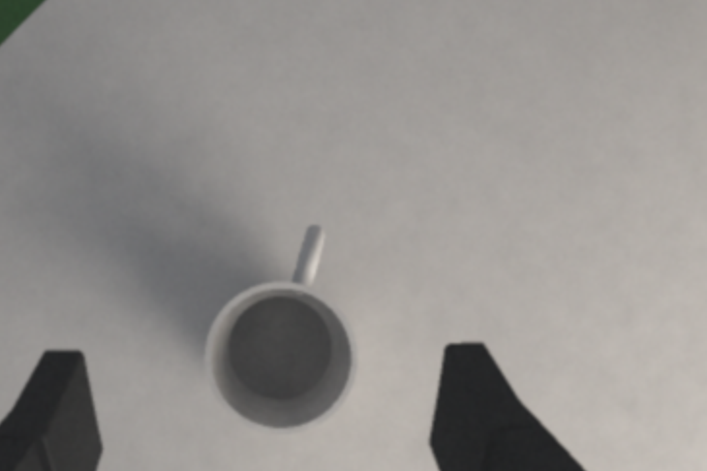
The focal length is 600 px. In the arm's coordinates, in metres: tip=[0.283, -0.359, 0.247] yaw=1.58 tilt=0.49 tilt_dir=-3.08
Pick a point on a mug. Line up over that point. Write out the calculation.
Mug: pixel (283, 351)
Spot straight below the gripper: (273, 345)
Error right in the image ≈ 0.006 m
Error up in the image ≈ -0.004 m
Image right, in the arm's axes = (cos(yaw), sin(yaw)) = (cos(1.58), sin(1.58)) = (-0.009, 1.000)
Image up, in the arm's axes = (-sin(yaw), cos(yaw)) = (-1.000, -0.009)
Move = error right × image right + error up × image up = 0.006 × (-0.009, 1.000) + (-0.004) × (-1.000, -0.009) = (0.004, 0.006) m
New position = tip + move = (0.283, -0.359) + (0.004, 0.006) = (0.287, -0.353) m
Distance to move = √(0.004² + 0.006²) = 0.007 m
Already lined up (within 0.02 m)? 0.007 < 0.02, so yes
